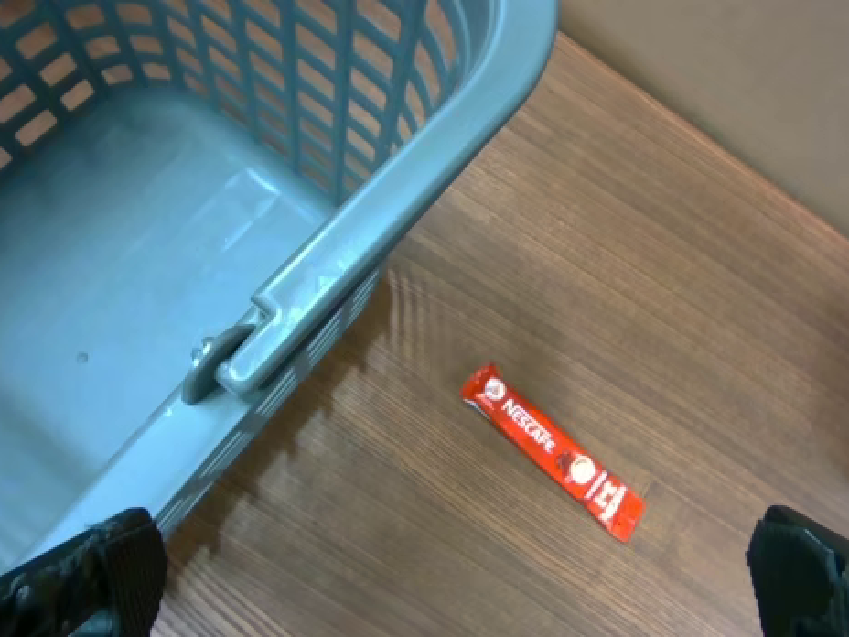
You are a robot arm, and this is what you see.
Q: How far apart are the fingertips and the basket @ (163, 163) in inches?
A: 15.7 inches
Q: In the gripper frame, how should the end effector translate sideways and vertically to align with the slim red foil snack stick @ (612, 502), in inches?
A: 4.2 inches right / 8.6 inches down
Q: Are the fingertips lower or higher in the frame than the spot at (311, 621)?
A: higher
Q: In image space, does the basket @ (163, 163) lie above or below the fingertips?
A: above
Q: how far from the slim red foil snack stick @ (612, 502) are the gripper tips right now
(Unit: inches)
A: 13.8 inches
